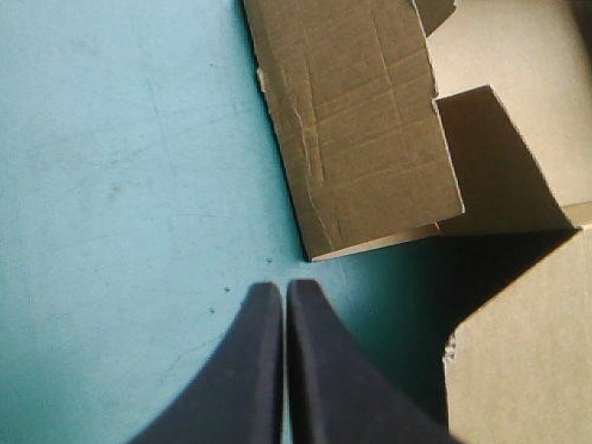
Is the point at column 258, row 402 in front of the point at column 175, row 10, as seen from the camera?
A. Yes B. No
A
Depth check: is the point at column 98, row 123 in front of the point at column 255, row 425 from the camera's point of view?
A. Yes B. No
B
Has the point at column 226, row 195 got more than 40 cm of space between it and the camera?
A. Yes B. No
B
Tell me how far into the scene the point at column 365, row 435 sits, measured from the camera.
A. 18 cm B. 11 cm C. 7 cm D. 4 cm
C
how far is the point at column 98, row 123 from the point at column 365, row 435 in real life
A. 61 cm B. 131 cm C. 28 cm
C
what is distance of the point at column 126, row 260 to the camera
A. 14 cm B. 65 cm C. 7 cm D. 31 cm
D
